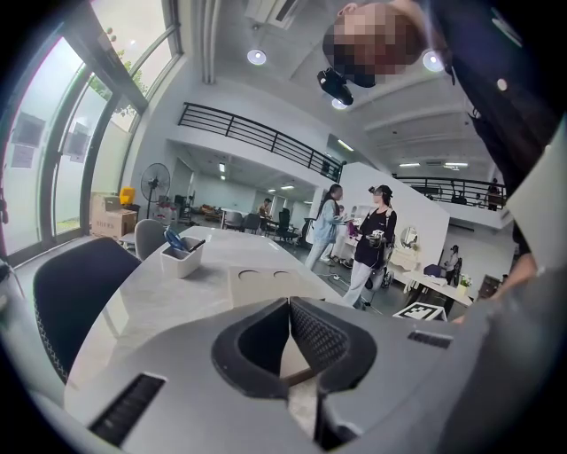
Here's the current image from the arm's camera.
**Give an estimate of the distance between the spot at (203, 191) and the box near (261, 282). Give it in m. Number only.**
7.704

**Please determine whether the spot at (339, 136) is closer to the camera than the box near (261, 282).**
no

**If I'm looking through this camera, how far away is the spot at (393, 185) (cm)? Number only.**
324.0

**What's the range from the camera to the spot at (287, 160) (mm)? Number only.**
4183

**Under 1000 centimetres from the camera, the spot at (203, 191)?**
yes

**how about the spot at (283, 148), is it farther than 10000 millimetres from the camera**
no

